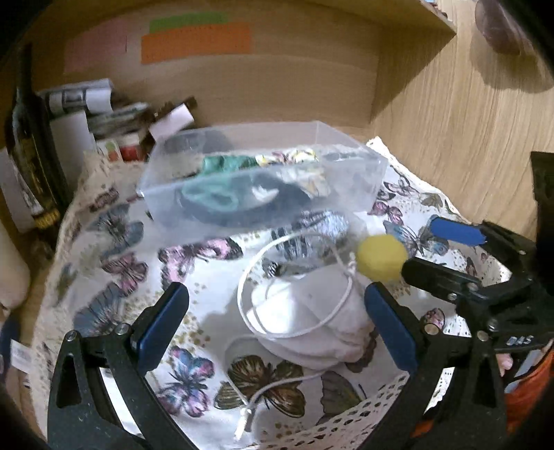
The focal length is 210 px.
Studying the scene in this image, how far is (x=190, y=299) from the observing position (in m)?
0.152

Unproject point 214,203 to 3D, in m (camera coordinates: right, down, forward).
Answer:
(-0.053, -0.019, 0.178)

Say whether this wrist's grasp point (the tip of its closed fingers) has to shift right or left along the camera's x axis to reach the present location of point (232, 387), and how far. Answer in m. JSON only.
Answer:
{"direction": "left", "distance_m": 0.027}

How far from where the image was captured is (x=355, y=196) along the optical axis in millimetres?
224

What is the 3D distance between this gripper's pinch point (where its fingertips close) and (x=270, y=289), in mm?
31

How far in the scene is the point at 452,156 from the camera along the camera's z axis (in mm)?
285

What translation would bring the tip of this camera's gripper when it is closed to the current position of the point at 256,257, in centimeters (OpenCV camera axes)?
(-1.6, -0.8, 4.9)

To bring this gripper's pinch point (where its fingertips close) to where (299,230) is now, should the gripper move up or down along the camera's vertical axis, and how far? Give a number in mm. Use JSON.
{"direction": "up", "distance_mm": 31}

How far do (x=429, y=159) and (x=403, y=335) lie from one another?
0.432m

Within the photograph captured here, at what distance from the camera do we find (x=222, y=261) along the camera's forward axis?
0.185 meters

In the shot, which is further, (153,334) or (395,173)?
(395,173)

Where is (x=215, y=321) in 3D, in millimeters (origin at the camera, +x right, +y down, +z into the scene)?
(-44, 70, 140)

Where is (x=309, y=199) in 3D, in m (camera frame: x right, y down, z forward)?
(0.033, -0.026, 0.212)

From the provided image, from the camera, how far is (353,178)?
0.676 ft

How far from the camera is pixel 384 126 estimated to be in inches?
16.11

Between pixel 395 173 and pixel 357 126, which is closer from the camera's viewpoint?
pixel 395 173

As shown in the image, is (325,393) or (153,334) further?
(325,393)

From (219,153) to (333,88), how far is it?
0.299 meters

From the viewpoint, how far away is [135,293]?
14.9 centimetres

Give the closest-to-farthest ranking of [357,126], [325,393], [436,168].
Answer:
[325,393] < [436,168] < [357,126]

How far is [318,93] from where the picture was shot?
1.287 feet

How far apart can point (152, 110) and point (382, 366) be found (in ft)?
1.586

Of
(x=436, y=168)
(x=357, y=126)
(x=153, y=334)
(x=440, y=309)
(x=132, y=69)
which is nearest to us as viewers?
(x=153, y=334)

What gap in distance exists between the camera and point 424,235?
8.25 inches

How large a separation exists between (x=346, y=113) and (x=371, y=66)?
14.9 cm

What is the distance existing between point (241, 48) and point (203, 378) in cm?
46.7

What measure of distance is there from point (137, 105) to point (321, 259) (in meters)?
0.318
